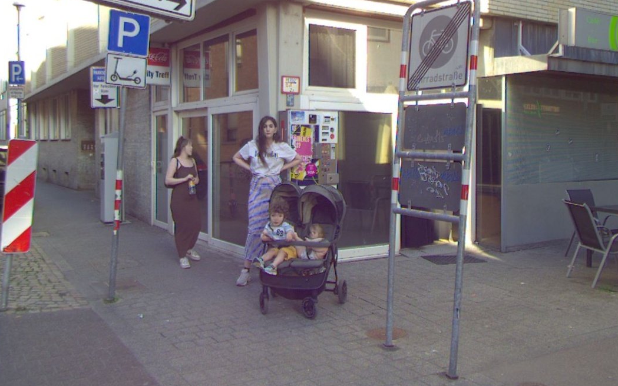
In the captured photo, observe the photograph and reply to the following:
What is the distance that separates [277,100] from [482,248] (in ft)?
12.1

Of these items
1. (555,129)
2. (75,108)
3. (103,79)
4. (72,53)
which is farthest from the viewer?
(75,108)

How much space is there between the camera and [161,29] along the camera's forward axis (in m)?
8.53

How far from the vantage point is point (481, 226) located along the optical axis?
28.6 ft

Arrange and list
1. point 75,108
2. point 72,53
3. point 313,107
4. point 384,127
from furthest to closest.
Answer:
1. point 75,108
2. point 72,53
3. point 313,107
4. point 384,127

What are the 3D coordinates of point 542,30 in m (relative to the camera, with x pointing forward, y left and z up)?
(8.84, -3.53, 2.39)

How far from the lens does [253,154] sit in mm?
6187

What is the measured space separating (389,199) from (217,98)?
4.06 metres

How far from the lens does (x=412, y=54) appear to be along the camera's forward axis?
4461mm

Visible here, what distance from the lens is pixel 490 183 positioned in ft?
27.9

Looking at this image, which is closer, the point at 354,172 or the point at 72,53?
the point at 354,172

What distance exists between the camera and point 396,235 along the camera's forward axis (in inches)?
319

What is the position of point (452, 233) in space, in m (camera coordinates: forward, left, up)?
(9.05, -2.18, -0.59)

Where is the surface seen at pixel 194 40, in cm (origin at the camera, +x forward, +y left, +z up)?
(906, 185, 235)

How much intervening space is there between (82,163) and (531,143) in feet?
45.4

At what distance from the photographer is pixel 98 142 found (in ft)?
35.6

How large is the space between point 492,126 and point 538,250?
1785 mm

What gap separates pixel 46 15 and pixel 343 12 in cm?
1346

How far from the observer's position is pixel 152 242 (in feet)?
27.7

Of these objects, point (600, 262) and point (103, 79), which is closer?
point (103, 79)

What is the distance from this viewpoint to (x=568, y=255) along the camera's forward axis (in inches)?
311

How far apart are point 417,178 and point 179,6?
331 cm

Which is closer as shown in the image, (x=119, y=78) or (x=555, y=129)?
(x=119, y=78)
